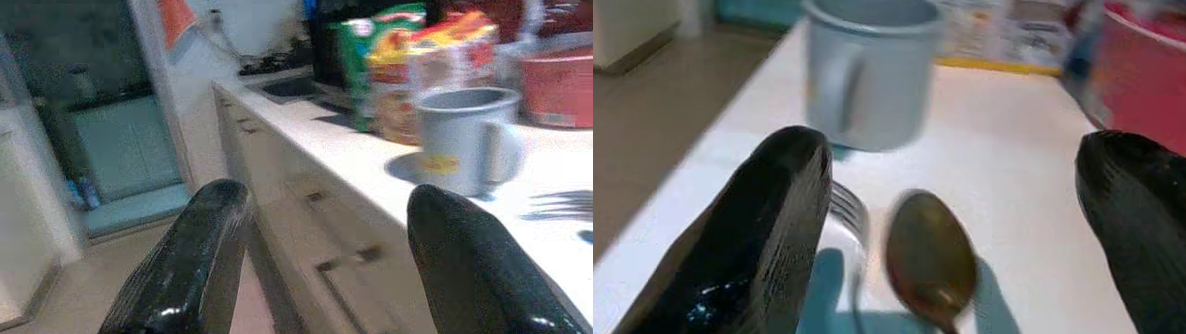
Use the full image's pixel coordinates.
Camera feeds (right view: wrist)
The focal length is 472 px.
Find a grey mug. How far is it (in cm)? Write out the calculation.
Location: (866, 62)
Endpoints: (807, 67), (932, 67)
Apparent size = 932 - 807 = 125 px
Real size ≈ 7.0 cm
Depth = focal length * real size / apparent size = 472 * 7.0 / 125 = 26.4 cm
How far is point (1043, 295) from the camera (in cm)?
20.0
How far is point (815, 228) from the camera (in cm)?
9.4
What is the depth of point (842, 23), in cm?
23.5
